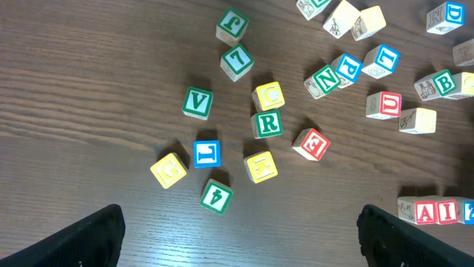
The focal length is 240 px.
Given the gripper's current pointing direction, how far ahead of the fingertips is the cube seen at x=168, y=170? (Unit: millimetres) 154
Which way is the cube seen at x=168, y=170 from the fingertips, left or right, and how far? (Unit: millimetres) left 79
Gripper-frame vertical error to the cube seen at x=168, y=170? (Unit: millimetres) down 84
